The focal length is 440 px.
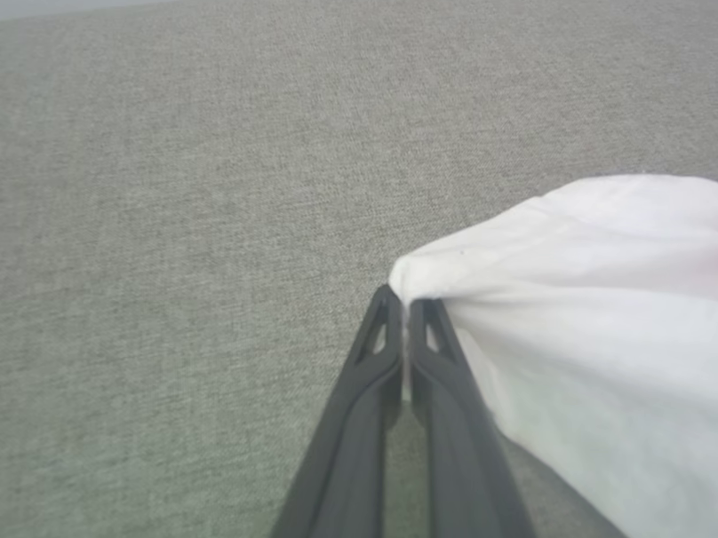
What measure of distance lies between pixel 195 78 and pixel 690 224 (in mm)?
222

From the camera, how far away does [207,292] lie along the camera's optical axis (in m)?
0.146

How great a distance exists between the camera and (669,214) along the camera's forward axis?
0.416 ft

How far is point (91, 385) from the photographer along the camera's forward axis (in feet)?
0.433

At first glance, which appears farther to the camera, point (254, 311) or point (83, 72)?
point (83, 72)

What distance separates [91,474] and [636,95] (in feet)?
0.837

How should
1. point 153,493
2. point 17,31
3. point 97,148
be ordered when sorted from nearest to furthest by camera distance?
point 153,493 < point 97,148 < point 17,31

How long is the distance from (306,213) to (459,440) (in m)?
0.113

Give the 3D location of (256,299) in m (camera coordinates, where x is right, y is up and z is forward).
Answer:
(-0.031, -0.010, 0.143)

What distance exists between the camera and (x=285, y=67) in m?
0.221

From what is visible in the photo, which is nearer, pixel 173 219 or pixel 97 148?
pixel 173 219

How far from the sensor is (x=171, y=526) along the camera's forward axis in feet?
0.363

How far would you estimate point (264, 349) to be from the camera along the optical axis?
5.25 inches

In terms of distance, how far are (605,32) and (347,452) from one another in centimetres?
27.4

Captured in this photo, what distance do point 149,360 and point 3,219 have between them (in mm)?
90

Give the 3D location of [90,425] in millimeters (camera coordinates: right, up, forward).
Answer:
(-71, -42, 126)

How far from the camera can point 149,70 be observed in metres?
0.229

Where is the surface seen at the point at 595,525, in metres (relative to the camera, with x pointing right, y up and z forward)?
(0.060, -0.066, 0.102)

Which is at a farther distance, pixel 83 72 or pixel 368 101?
pixel 83 72

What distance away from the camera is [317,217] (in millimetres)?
160

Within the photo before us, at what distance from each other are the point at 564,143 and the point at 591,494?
137 mm

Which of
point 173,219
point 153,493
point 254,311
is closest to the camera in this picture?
point 153,493

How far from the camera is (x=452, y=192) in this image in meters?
0.163
